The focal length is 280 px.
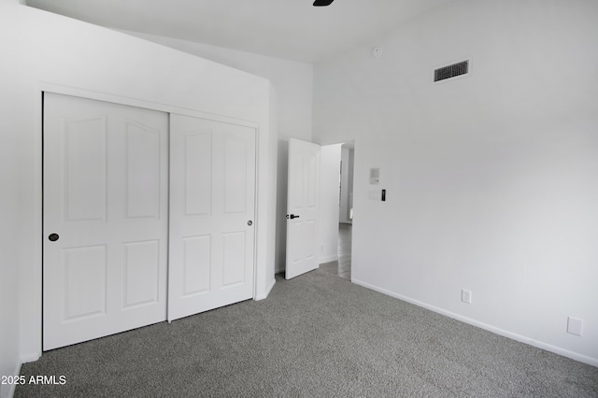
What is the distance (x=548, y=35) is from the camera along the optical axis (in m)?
2.38

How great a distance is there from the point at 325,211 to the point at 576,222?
128 inches

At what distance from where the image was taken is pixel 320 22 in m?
3.31

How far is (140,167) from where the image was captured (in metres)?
2.62

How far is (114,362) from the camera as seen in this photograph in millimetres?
2133

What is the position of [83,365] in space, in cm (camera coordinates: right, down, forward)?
(-160, 124, 209)

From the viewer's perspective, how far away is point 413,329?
2.74 meters

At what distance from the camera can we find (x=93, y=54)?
7.55ft

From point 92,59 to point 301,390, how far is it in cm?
299

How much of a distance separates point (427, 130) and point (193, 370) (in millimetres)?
3242

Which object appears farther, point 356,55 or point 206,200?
point 356,55

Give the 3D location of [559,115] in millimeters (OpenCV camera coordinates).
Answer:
(2172, -698, 2355)

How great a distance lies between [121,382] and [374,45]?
436 cm

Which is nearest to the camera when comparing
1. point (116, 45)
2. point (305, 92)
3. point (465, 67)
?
point (116, 45)

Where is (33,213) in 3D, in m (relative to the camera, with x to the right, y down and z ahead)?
(-2.01, 0.11, 2.13)

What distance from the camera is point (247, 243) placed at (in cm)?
331

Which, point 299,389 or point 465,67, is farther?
point 465,67

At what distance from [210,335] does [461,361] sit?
211 cm

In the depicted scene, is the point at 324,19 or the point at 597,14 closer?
the point at 597,14

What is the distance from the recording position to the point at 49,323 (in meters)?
2.25

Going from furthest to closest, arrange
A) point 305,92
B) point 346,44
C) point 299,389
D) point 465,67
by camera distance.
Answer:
point 305,92 → point 346,44 → point 465,67 → point 299,389

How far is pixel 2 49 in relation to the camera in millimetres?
1718

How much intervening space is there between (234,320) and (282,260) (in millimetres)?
1723
